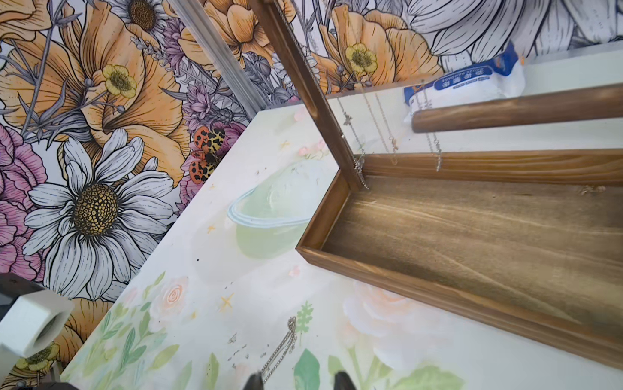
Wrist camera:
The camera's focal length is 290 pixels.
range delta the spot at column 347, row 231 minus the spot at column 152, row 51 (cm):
-27.1
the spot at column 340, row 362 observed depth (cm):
27.6
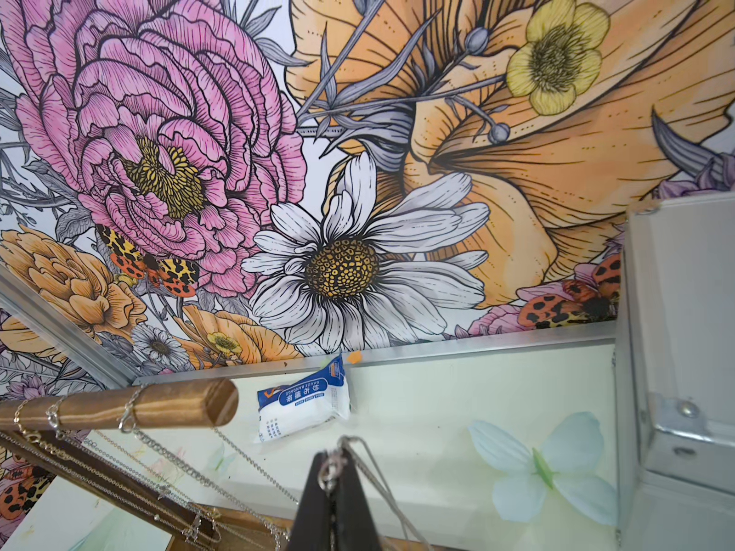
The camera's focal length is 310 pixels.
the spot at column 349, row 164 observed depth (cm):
30.2
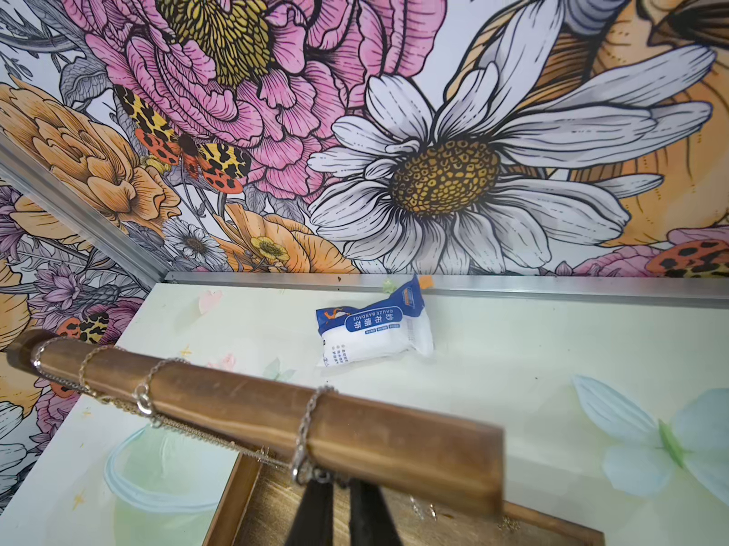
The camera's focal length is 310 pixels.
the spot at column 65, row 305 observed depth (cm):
51.7
